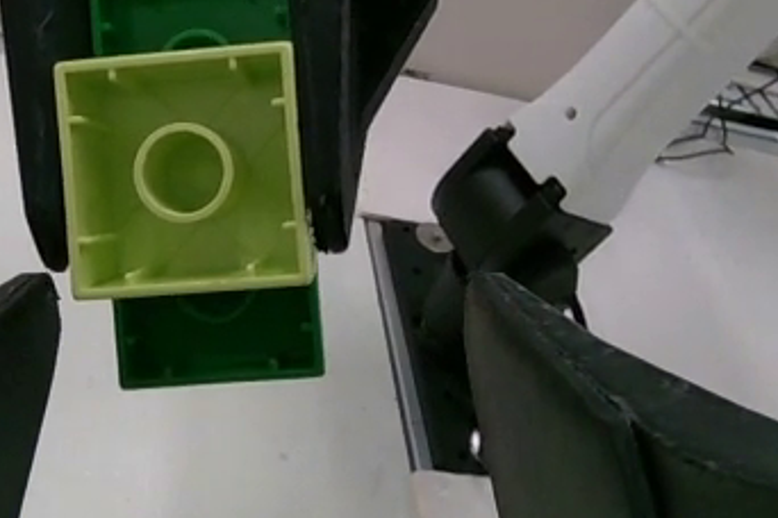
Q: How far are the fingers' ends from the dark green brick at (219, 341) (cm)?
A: 1.7 cm
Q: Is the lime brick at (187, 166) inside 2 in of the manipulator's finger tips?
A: Yes
